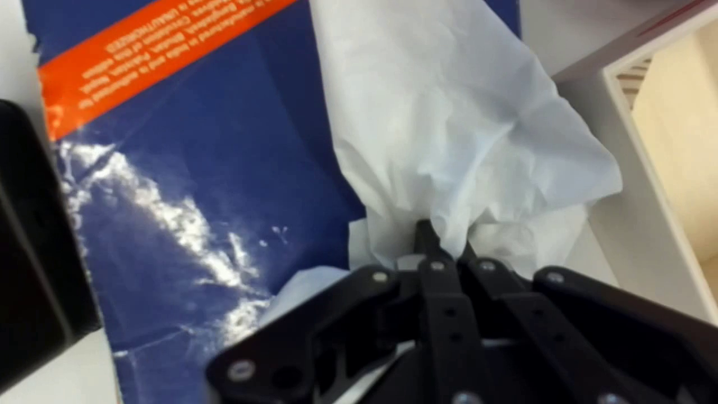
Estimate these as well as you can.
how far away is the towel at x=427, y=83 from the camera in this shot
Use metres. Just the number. 0.165
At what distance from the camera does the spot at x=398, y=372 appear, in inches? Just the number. 3.5
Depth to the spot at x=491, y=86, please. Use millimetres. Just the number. 164
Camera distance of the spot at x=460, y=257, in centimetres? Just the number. 13.9
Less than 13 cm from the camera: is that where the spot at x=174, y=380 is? No.
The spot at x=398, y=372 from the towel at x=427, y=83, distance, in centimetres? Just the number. 11.6
